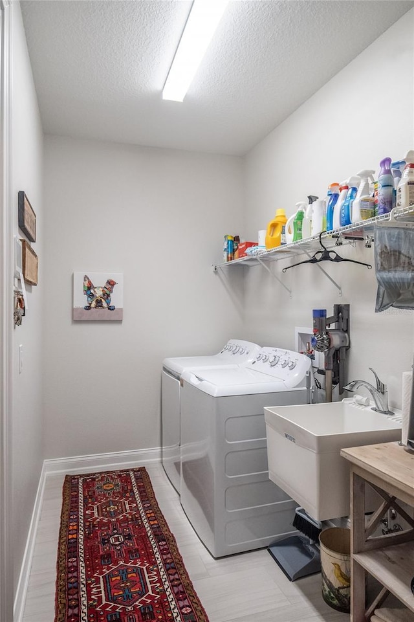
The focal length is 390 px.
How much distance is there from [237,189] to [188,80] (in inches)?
55.0

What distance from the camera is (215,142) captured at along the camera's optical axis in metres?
3.30

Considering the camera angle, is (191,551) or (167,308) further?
(167,308)

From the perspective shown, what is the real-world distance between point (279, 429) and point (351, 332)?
0.73 metres

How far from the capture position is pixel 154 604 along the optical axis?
172cm

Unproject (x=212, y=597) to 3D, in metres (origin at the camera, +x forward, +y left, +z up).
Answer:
(1.78, -0.02, -1.29)

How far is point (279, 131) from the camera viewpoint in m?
2.98

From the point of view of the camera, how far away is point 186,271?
3480 millimetres

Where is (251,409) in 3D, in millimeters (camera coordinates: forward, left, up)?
(2148, -245, -536)

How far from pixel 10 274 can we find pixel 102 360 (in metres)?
1.88

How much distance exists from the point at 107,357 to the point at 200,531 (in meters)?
1.56

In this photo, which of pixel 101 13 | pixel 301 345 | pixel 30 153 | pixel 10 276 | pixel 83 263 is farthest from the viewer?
pixel 83 263

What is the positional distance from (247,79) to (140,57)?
657 mm

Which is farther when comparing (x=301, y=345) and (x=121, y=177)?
(x=121, y=177)

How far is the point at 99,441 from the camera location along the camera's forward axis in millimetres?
3246

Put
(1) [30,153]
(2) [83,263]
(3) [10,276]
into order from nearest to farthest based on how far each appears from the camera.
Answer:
(3) [10,276], (1) [30,153], (2) [83,263]

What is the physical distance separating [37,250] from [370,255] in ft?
6.84

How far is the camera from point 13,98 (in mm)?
1635

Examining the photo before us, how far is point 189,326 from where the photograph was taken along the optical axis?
137 inches

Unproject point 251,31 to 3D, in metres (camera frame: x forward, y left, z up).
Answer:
(1.99, -0.22, 1.41)

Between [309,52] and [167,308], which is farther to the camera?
[167,308]

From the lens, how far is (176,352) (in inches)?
135

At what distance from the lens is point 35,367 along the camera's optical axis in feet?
8.25
